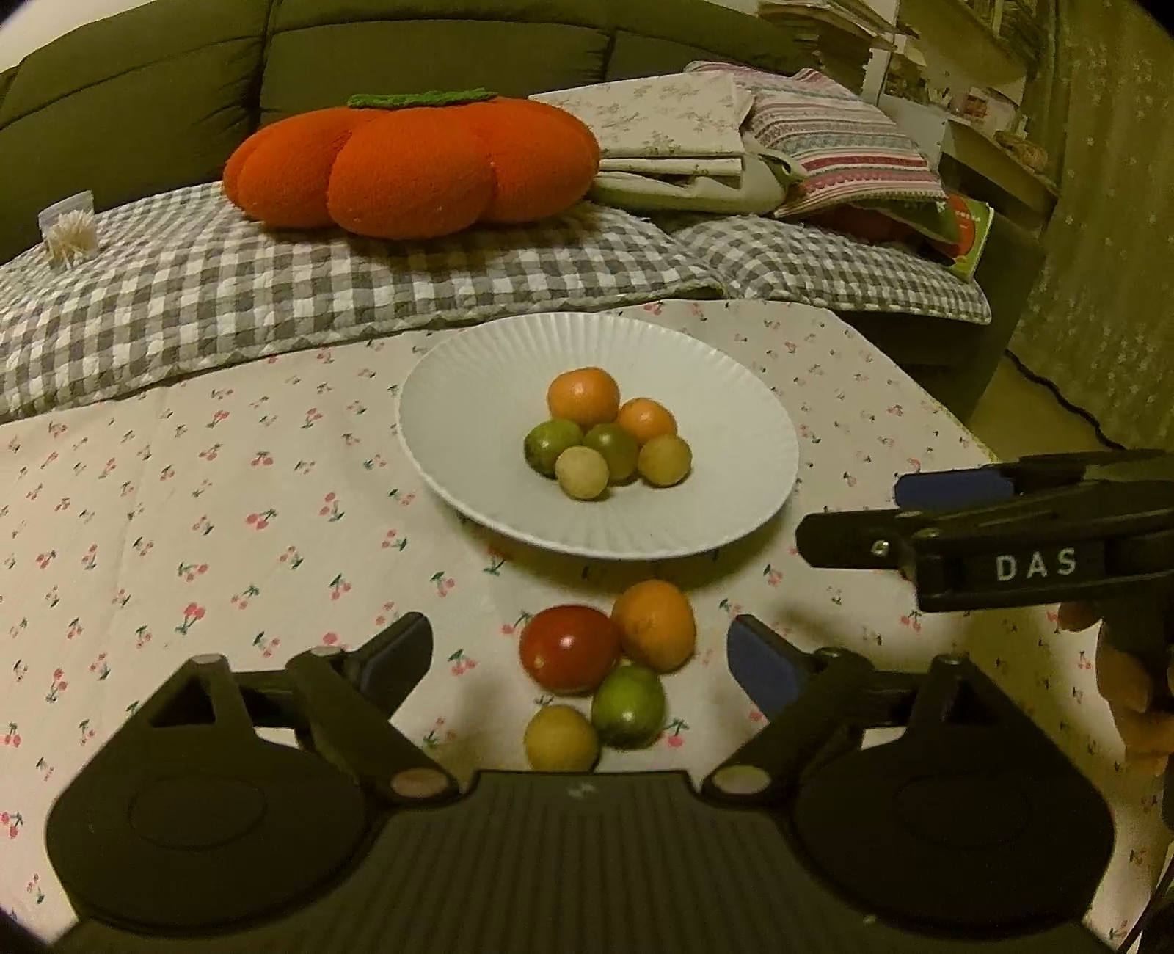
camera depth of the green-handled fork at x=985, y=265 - Can't see any green-handled fork
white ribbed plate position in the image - x=470, y=412
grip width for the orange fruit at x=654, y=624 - 3.0 centimetres
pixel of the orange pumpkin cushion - x=412, y=169
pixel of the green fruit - x=628, y=705
